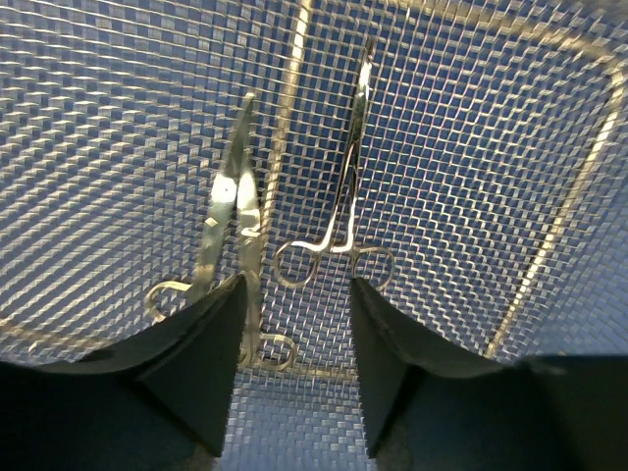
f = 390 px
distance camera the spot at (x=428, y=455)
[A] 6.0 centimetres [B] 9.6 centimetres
[A]
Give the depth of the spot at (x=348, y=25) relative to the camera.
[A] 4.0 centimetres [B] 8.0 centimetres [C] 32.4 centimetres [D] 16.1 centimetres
[D]
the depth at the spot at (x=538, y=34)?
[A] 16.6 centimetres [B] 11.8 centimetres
[A]
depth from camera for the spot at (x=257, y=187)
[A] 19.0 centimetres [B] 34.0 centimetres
[A]
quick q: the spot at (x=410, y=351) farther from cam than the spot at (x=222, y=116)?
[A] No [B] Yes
[A]
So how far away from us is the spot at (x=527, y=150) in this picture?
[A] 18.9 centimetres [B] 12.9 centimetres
[A]
